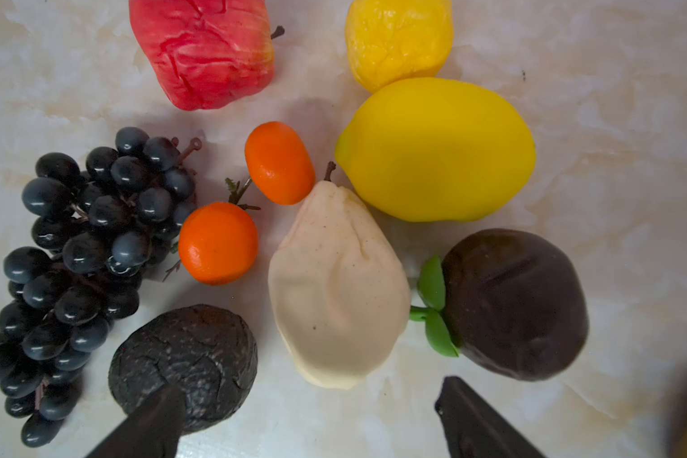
Input: If the image were flipped left-to-right, on which side of the cream pear would the avocado be, right or left?
Output: right
Input: Rotate the picture so its left edge becomes the top. Is the avocado now below or above the cream pear?
Output: above
